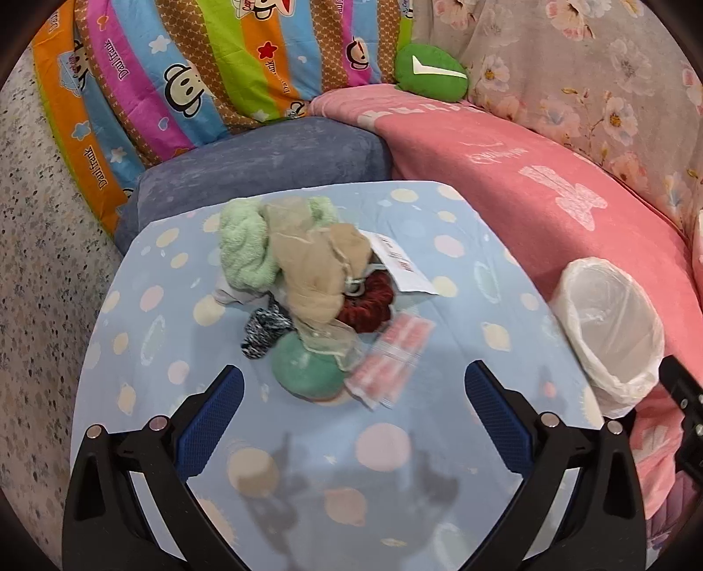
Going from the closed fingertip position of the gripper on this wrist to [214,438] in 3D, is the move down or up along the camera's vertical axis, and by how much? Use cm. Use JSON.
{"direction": "down", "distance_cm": 2.1}

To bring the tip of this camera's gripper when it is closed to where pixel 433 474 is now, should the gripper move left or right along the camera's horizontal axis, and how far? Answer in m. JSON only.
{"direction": "right", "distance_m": 0.071}

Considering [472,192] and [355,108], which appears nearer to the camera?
[472,192]

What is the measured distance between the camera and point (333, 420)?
0.22m

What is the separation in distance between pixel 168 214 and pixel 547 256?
797 millimetres

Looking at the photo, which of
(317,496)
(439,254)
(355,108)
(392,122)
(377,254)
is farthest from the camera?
(355,108)

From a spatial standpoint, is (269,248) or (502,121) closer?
(269,248)

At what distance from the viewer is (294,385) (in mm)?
226

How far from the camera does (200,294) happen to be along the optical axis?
322mm

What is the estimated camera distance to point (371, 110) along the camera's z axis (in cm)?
73.8

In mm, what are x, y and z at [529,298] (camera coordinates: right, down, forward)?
(243, 18, 314)

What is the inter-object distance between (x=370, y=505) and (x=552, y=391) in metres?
0.23

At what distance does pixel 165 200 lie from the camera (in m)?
0.50

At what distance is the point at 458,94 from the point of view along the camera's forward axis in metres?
0.96

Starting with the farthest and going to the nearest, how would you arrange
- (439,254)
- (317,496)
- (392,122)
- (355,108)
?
(355,108) > (392,122) > (439,254) > (317,496)

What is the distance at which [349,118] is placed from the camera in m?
0.78

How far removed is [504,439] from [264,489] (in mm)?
209

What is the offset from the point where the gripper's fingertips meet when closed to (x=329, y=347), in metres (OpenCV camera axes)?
(-0.020, 0.020, 0.102)

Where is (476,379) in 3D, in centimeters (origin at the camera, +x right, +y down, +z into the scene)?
(5.1, 3.9, 9.9)

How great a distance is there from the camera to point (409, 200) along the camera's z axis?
45.7 centimetres

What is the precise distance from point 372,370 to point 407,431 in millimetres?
67

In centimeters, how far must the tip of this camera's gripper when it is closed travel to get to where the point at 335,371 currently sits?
11.0

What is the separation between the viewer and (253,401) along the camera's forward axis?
23.3cm

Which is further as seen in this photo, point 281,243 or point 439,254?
point 439,254

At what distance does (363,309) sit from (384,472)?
155 mm

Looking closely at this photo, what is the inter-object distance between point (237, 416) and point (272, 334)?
3.59 inches

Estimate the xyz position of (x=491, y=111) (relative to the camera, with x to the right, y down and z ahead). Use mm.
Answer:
(643, -804, 936)
